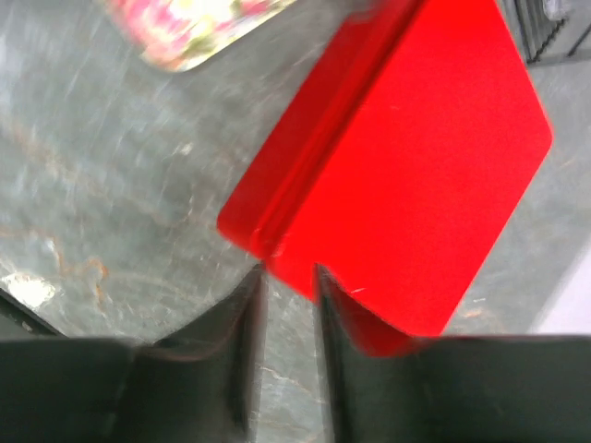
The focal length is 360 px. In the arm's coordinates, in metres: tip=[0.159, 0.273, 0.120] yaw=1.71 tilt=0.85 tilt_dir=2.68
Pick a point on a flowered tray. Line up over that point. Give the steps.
Flowered tray: at (177, 32)
Going straight down, the gripper lands at: (199, 227)
Error right in the picture ≈ -0.009 m
Error up in the picture ≈ 0.118 m
Picture right, in the arm's axes = (cos(yaw), sin(yaw)) = (cos(1.71), sin(1.71)) = (-0.139, 0.990)
Picture up, in the arm's axes = (-sin(yaw), cos(yaw)) = (-0.990, -0.139)
Move = error right × picture right + error up × picture up = -0.009 × (-0.139, 0.990) + 0.118 × (-0.990, -0.139) = (-0.116, -0.025) m
Target = tip + move = (0.159, 0.273) + (-0.116, -0.025) = (0.043, 0.248) m
Length of the move = √((-0.116)² + (-0.025)²) = 0.119 m
Lined up before the move (within 0.02 m)? 0.119 ≥ 0.02, so no
